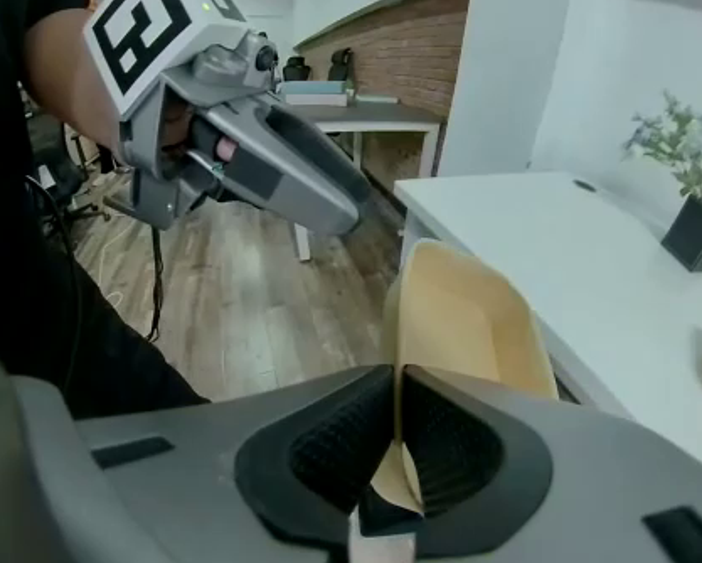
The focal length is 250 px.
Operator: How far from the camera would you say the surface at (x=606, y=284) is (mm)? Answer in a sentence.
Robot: The surface at (x=606, y=284) appears at a camera distance of 219mm.
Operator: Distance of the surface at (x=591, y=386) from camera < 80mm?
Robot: No.
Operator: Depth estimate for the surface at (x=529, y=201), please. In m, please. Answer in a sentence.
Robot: Measured from the camera, the surface at (x=529, y=201) is 0.368m away.
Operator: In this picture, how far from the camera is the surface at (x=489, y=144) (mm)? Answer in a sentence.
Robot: Seen from the camera, the surface at (x=489, y=144) lies at a depth of 676mm.
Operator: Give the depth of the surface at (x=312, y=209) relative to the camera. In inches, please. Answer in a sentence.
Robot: The range from the camera to the surface at (x=312, y=209) is 5.3in.
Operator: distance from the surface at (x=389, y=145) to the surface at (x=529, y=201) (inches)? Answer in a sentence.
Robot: A string stretched from the surface at (x=389, y=145) to the surface at (x=529, y=201) would measure 62.4in.
